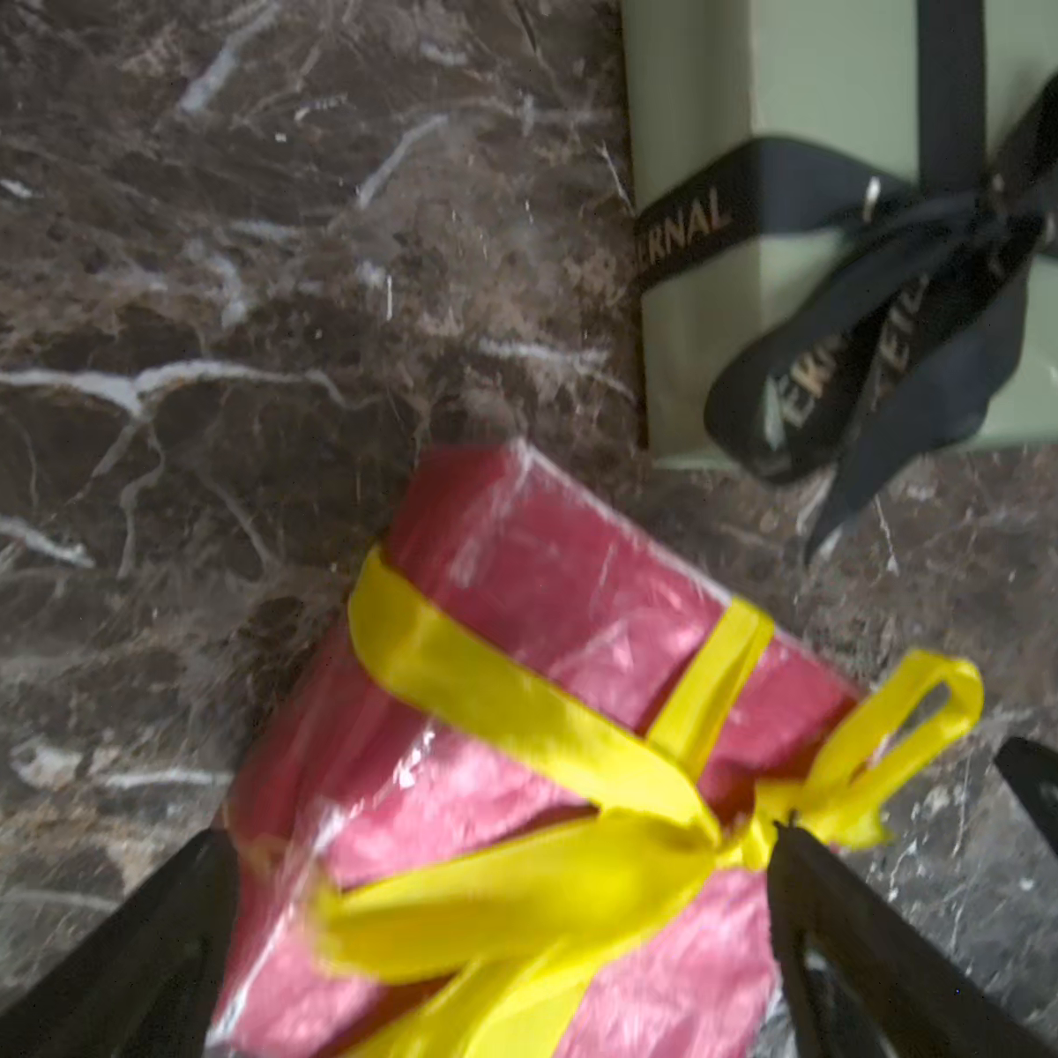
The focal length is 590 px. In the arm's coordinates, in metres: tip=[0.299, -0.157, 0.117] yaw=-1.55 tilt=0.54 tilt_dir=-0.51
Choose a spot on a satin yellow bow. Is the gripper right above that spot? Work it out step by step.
Satin yellow bow: pixel (530, 887)
Going straight down, the gripper lands at: (454, 780)
Error right in the picture ~ 0.017 m
Error up in the picture ~ -0.023 m
Picture right, in the arm's axes = (cos(yaw), sin(yaw)) = (cos(-1.55), sin(-1.55)) = (0.021, -1.000)
Picture up, in the arm's axes = (-sin(yaw), cos(yaw)) = (1.000, 0.021)
Move = error right * picture right + error up * picture up = 0.017 * (0.021, -1.000) + (-0.023) * (1.000, 0.021) = (-0.023, -0.017) m
New position = tip + move = (0.299, -0.157) + (-0.023, -0.017) = (0.276, -0.174) m
Distance to move = sqrt((-0.023)**2 + (-0.017)**2) = 0.029 m
Lined up (within 0.02 m)? 0.029 >= 0.02, so no
